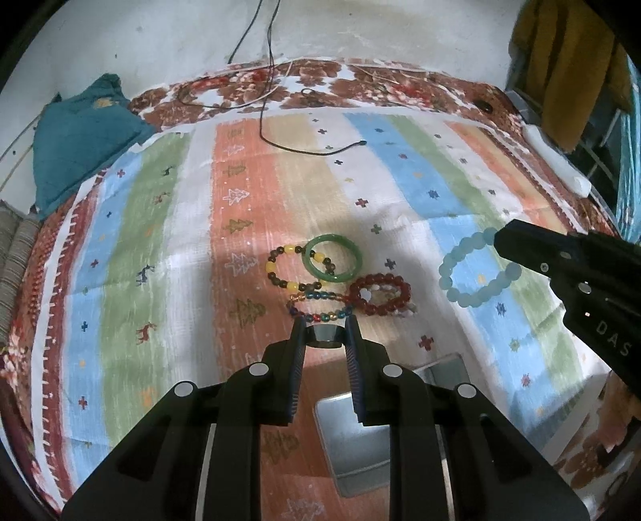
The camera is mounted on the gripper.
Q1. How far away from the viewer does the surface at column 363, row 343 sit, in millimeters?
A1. 94 mm

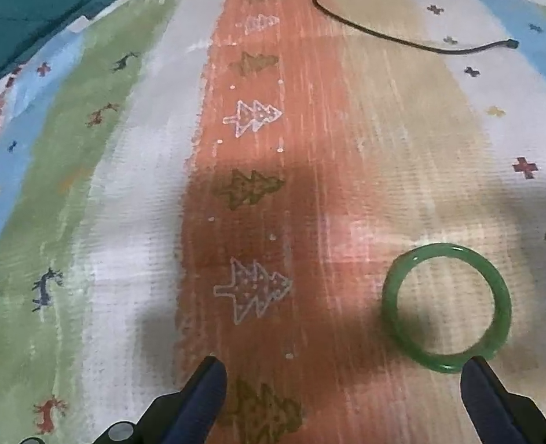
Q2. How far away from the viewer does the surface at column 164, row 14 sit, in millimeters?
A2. 365 mm

